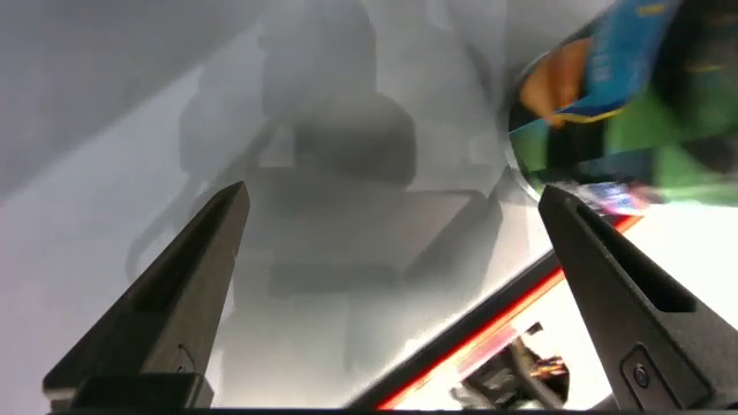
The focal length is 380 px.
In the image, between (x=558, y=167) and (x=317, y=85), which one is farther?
(x=317, y=85)

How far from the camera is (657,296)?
0.09m

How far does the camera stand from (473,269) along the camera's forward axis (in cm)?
15.5

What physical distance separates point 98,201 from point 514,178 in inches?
6.49

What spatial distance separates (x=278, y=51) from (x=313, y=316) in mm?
106

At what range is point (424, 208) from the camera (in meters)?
0.15

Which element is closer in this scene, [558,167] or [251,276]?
[558,167]

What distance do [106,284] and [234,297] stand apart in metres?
0.05

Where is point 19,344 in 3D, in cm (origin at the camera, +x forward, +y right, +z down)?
(14.1, -13.0, 4.9)

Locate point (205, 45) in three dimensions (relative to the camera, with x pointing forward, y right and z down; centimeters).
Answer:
(14.7, -6.2, -6.5)

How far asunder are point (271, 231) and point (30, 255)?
0.296 ft

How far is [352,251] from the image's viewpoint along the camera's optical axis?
0.15m

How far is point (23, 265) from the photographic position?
14.2cm

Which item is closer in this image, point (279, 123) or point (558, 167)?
point (558, 167)

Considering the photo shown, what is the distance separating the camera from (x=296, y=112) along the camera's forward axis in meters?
0.15

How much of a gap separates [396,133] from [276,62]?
0.180 ft

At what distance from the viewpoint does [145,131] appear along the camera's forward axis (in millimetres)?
145

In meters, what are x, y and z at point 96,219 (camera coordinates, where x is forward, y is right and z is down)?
(0.143, -0.103, 0.003)

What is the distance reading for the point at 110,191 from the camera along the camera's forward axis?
0.471 feet

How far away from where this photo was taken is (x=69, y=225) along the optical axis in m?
0.14

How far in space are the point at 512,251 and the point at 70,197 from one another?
175 mm
